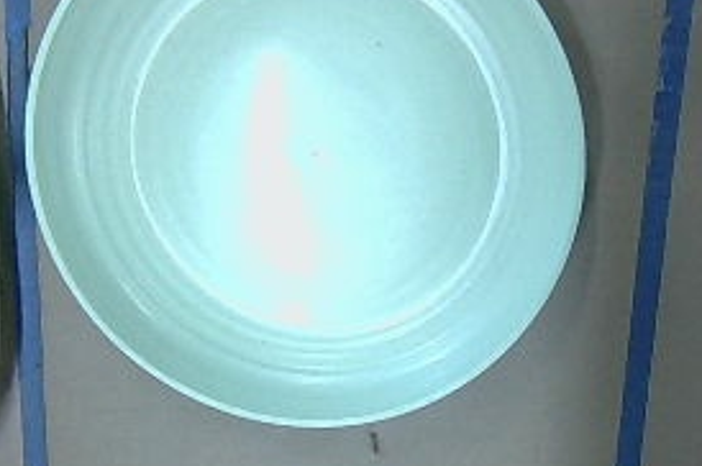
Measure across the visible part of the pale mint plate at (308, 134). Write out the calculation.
Physical size: about 19.6 cm
Opposite edges: (26, 148), (582, 148)
Size in pixels = 582 - 26 = 556 px
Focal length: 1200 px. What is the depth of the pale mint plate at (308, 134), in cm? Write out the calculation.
Depth = focal length * physical size / size in pixels = 1200 * 19.6 / 556 = 42.3 cm
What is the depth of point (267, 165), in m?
0.442
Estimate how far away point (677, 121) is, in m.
0.439
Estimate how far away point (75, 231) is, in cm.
43.6
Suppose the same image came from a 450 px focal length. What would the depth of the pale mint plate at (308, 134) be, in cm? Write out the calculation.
Depth = focal length * physical size / size in pixels = 450 * 19.6 / 556 = 15.9 cm
